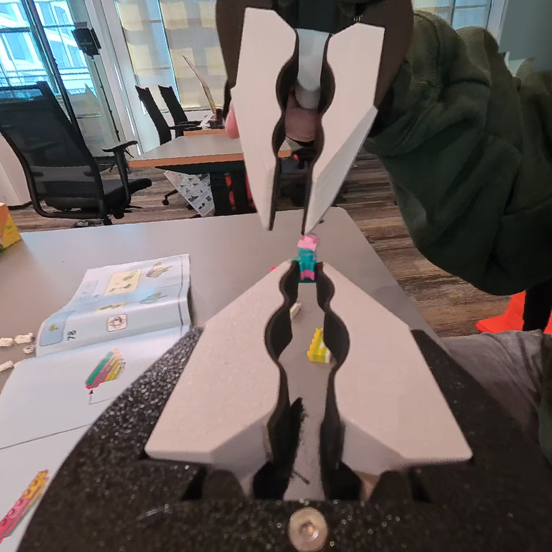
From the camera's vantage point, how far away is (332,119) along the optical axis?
0.151 meters

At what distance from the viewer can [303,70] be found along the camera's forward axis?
0.193 metres

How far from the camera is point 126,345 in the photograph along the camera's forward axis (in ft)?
0.950

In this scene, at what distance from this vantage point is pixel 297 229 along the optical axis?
0.533 metres

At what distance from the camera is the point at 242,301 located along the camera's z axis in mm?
108

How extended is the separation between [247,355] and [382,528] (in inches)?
1.92

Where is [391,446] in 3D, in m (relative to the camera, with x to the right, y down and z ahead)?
(0.023, 0.034, 0.061)

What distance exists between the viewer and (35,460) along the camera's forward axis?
0.667 ft

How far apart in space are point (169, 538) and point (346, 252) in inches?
16.19

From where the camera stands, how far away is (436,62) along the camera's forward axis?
238 mm

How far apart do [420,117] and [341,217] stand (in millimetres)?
326

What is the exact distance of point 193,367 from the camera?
83 mm

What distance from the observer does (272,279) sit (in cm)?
11.9

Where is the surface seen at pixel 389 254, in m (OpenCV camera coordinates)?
(0.718, -0.126, 2.025)

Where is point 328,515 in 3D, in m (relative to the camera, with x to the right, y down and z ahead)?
(0.008, 0.037, 0.048)
